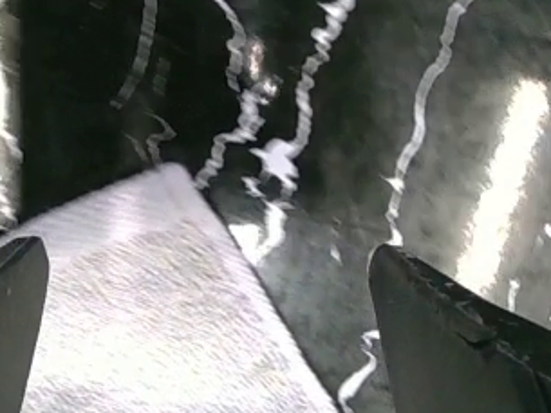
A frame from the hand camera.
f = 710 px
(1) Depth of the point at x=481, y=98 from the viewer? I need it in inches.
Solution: 6.4 in.
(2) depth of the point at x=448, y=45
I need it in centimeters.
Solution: 15.6 cm.
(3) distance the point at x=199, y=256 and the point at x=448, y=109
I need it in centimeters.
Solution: 6.7 cm.
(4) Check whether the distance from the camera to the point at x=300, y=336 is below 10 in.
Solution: Yes.
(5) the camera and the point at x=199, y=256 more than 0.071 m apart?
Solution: Yes.
